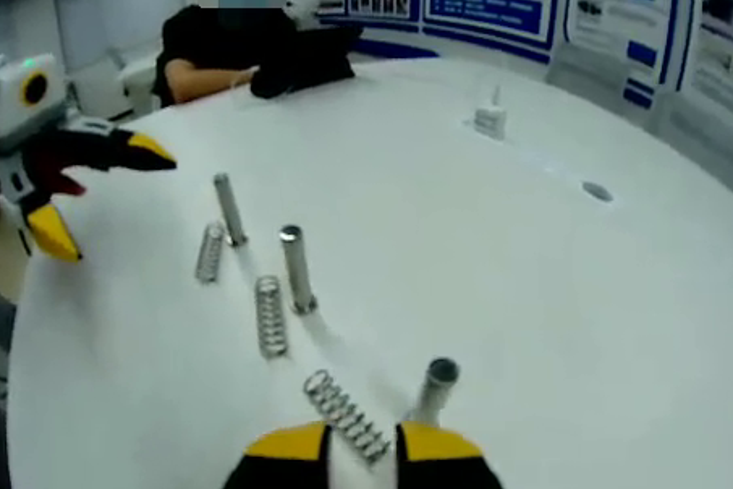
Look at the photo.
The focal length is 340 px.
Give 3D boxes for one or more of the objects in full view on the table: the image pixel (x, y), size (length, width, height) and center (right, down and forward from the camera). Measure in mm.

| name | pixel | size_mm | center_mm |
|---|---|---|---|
| metal cylinder | [303, 298] | [13, 8, 57] | [-37, 17, 184] |

